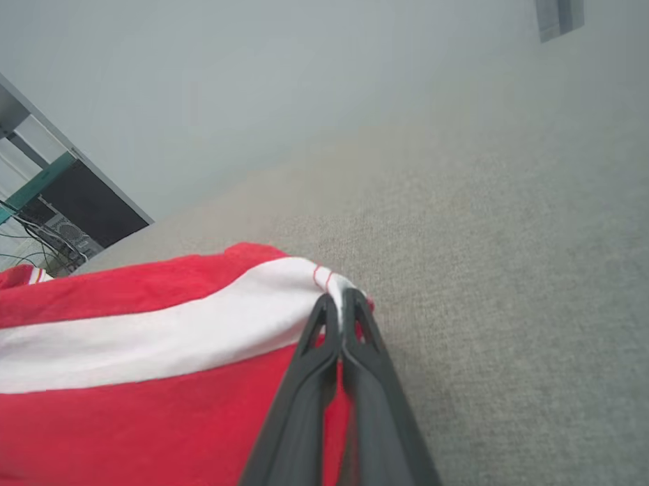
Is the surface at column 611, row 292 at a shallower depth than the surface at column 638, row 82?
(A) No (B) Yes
B
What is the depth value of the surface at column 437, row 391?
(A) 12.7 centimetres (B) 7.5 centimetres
A
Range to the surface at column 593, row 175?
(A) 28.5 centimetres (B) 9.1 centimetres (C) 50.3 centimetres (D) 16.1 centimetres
D
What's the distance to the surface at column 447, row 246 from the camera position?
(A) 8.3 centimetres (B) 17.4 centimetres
B
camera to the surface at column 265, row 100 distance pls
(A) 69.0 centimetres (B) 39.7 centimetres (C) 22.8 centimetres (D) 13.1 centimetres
A
